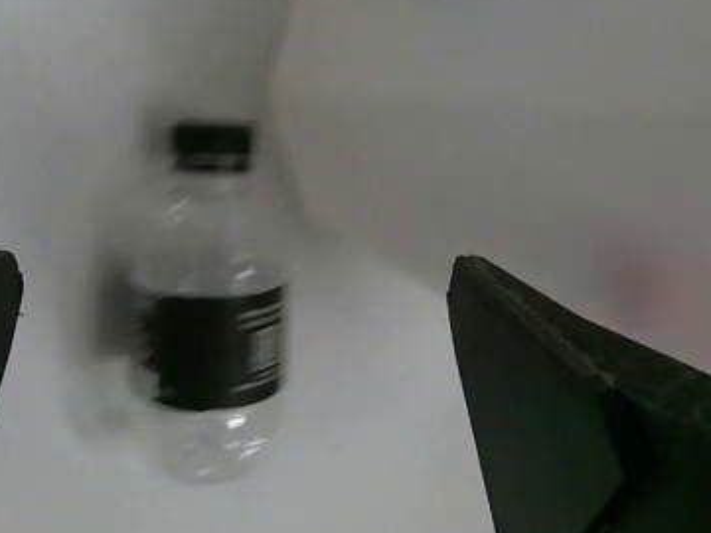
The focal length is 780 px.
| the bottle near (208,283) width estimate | 0.054 meters |
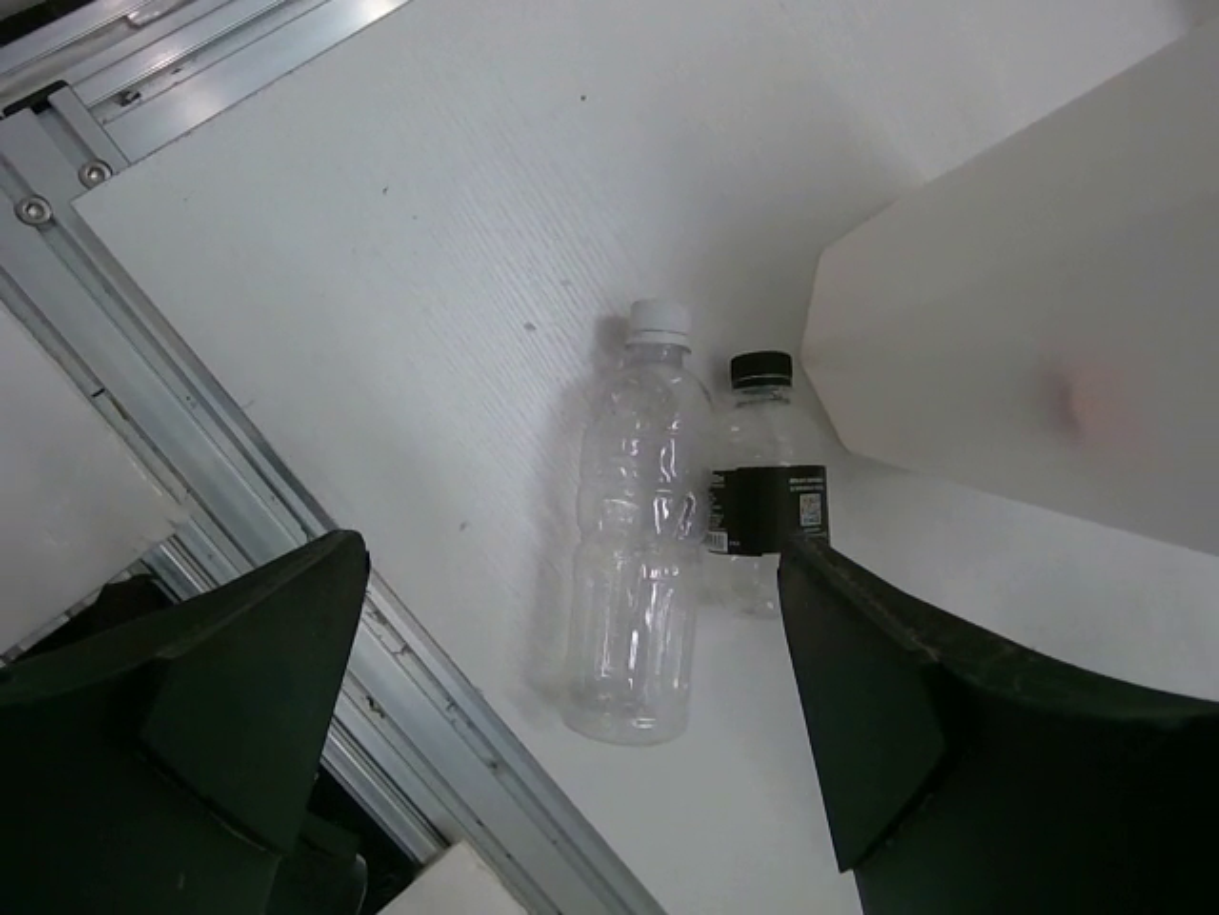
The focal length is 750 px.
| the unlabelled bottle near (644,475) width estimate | 0.064 meters |
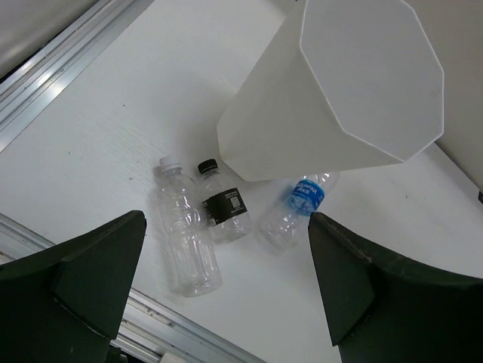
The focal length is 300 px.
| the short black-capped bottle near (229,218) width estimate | 0.059 meters |
